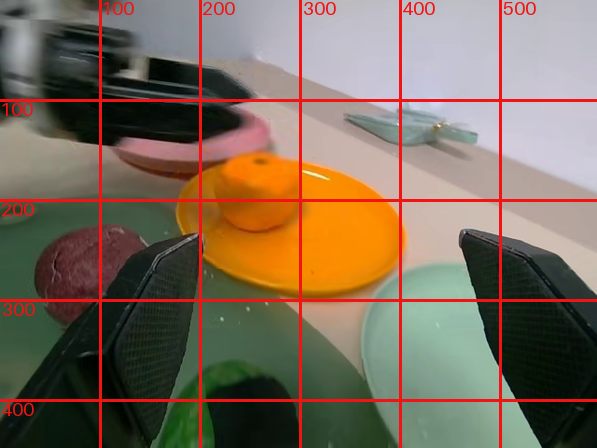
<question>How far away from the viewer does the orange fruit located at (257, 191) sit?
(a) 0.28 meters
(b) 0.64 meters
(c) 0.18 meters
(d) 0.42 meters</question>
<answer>a</answer>
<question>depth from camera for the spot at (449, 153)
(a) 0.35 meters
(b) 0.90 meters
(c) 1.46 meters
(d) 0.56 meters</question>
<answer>d</answer>
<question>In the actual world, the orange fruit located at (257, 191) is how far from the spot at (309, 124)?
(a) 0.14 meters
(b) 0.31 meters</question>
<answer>b</answer>
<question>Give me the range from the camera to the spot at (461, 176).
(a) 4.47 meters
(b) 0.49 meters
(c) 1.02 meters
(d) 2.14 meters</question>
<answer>b</answer>
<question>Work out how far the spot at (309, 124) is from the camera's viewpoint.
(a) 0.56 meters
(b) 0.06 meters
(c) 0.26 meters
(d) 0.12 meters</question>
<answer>a</answer>
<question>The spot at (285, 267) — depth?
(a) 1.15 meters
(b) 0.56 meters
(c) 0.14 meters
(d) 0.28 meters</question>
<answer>d</answer>
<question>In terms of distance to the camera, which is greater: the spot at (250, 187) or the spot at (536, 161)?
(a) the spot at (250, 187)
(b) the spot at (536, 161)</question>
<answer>b</answer>
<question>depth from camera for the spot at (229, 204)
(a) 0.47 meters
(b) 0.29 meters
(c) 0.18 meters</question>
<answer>b</answer>
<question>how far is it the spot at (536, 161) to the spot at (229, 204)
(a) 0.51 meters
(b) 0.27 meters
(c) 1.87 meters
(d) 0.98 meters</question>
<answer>a</answer>
